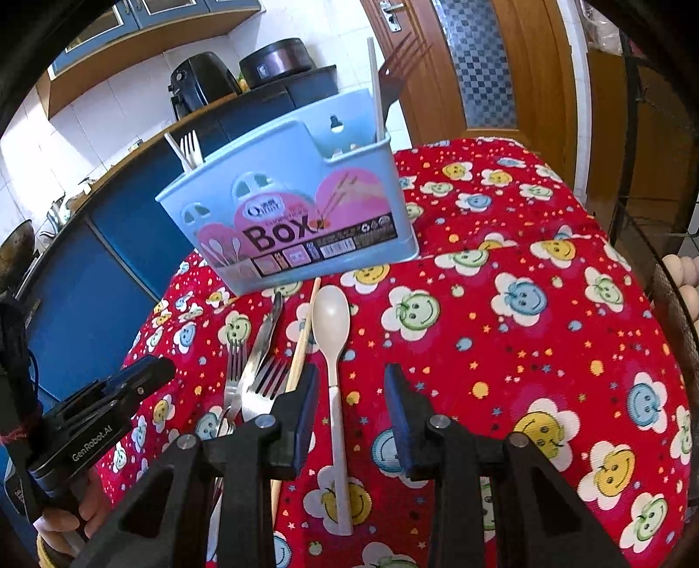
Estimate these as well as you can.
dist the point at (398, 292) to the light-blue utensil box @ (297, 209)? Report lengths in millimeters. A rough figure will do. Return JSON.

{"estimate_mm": 92}

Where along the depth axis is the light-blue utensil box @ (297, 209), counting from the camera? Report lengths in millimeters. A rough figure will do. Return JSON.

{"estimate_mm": 179}

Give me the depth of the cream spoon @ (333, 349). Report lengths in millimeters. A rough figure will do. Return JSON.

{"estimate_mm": 174}

